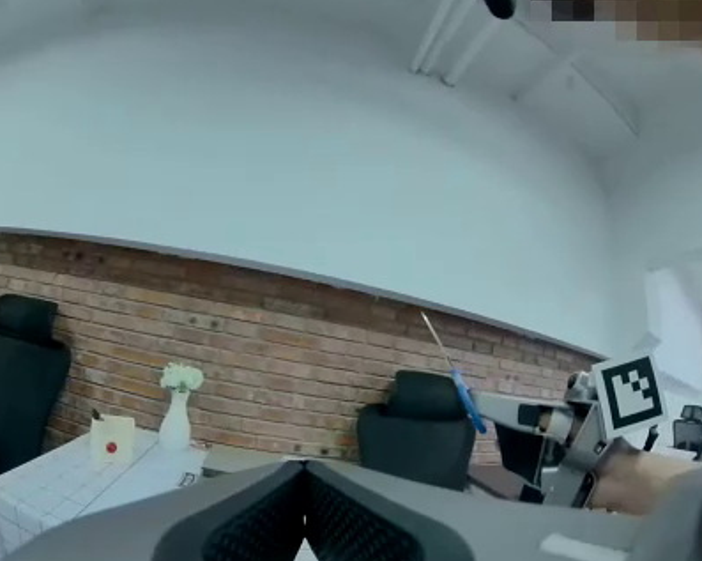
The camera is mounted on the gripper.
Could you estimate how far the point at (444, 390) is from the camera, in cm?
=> Roughly 96.2 centimetres.
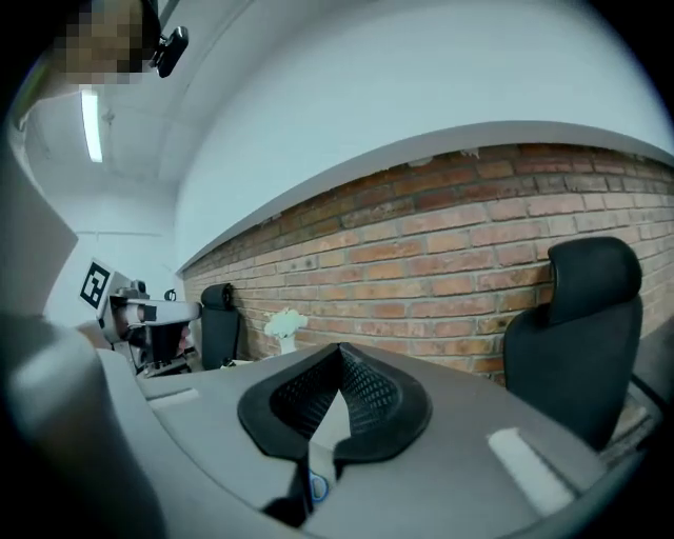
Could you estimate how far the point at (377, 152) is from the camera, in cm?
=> Roughly 32.5 centimetres.
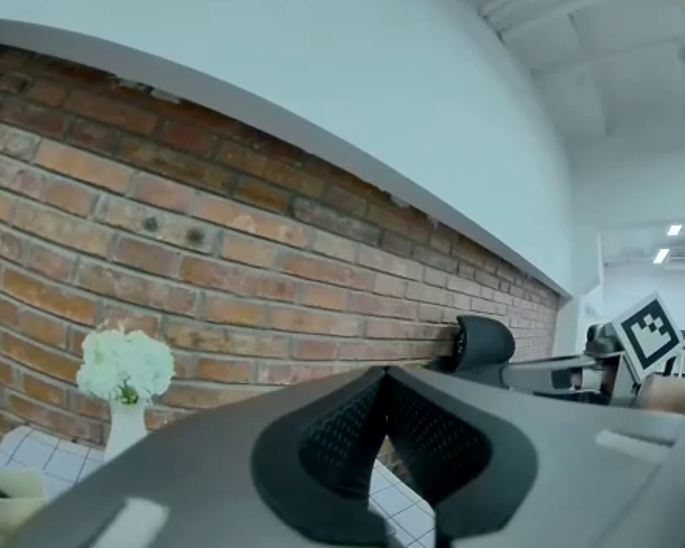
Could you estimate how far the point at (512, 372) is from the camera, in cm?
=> Roughly 20.6 centimetres.
